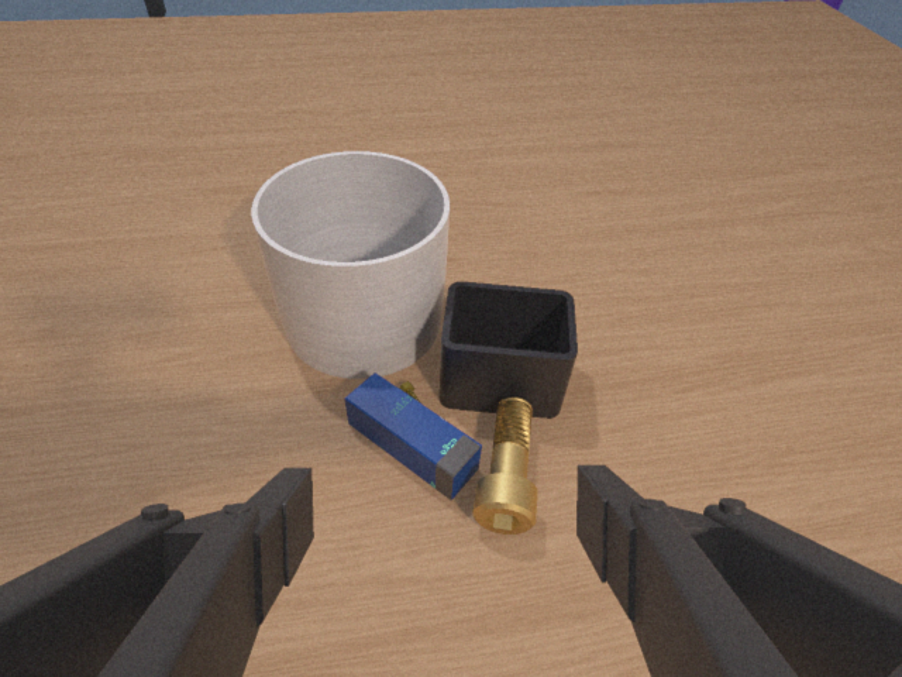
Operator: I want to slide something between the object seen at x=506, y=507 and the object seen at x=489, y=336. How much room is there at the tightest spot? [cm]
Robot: 0.5
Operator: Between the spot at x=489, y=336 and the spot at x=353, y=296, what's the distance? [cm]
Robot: 10.2
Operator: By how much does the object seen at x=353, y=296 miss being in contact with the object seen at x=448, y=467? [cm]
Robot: 1.5
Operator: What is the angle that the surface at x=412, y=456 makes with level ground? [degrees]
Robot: 89
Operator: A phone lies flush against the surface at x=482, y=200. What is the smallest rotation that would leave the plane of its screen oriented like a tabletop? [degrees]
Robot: 0
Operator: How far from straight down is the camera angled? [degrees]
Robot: 43
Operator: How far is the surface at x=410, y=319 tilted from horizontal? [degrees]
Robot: 88
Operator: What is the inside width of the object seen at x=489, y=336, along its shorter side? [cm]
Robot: 4.6
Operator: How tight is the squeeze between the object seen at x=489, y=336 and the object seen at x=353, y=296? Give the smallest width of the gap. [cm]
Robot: 0.6
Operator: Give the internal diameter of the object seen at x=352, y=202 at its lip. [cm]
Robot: 10.3
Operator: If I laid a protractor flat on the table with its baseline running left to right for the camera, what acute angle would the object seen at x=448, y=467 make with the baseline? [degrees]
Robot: 38
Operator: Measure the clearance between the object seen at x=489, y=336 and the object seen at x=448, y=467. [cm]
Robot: 2.1
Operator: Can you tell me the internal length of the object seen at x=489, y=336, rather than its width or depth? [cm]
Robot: 6.5
